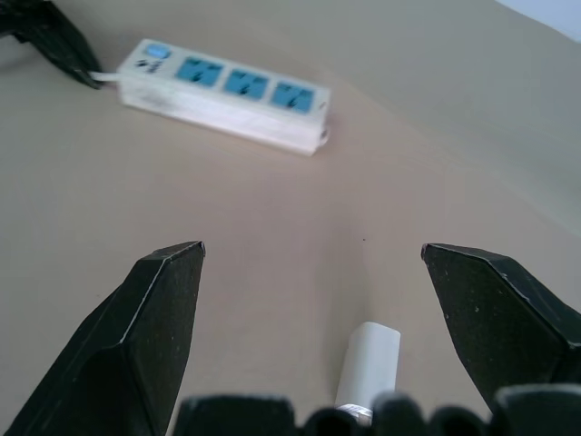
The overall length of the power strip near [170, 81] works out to 18 cm.
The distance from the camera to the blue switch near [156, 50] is 31 cm.
